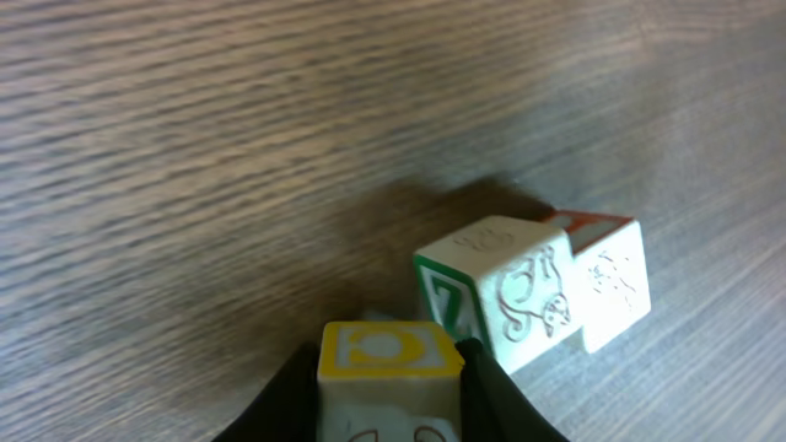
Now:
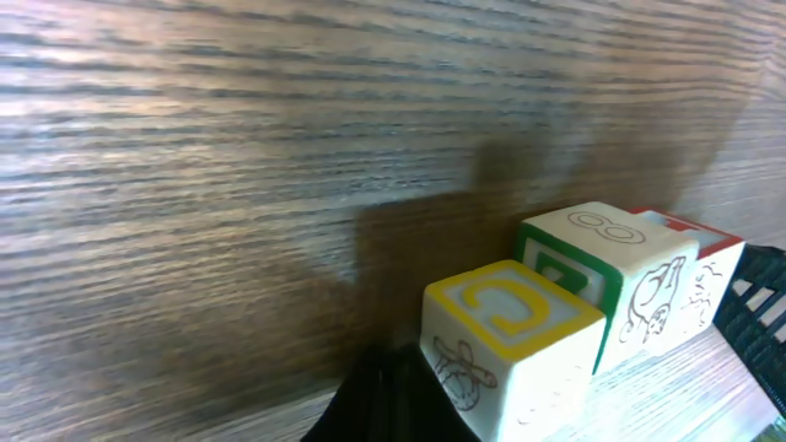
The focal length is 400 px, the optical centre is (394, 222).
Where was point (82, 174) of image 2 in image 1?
[60, 326]
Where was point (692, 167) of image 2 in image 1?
[610, 140]
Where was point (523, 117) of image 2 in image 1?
[392, 168]
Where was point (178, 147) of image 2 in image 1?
[118, 288]
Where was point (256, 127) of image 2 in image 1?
[168, 256]
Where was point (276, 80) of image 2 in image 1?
[171, 220]
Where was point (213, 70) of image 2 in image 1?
[124, 231]
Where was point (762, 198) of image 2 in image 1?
[725, 135]
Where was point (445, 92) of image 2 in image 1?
[309, 178]
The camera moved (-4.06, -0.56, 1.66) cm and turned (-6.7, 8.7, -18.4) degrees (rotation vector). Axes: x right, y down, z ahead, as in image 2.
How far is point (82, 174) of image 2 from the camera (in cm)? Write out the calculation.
Match in image 1: (60, 326)
Lens distortion: small
Corrected for the turn = (60, 326) rotated by (6.7, -8.7, 18.4) degrees = (-66, 154)
Disparity in x = -66 - 82 = -148 px
Pixels from centre = -66 - 394 = -460 px
Depth = (focal length * move right - pixels from centre * move ahead) / disparity = (400 * (-4.06) - (-460) * 1.66) / (-148) = (-1624 - (-763.6)) / (-148) = -860.4 / (-148) = 5.8 cm
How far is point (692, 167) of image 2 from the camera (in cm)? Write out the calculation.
Match in image 1: (610, 140)
Lens distortion: small
Corrected for the turn = (610, 140) rotated by (6.7, -8.7, 18.4) degrees = (562, 159)
Disparity in x = 562 - 692 = -130 px
Pixels from centre = 562 - 394 = 168 px
Depth = (focal length * move right - pixels from centre * move ahead) / disparity = (400 * (-4.06) - 168 * 1.66) / (-130) = (-1624 - 278.88) / (-130) = -1902.88 / (-130) = 14.6 cm
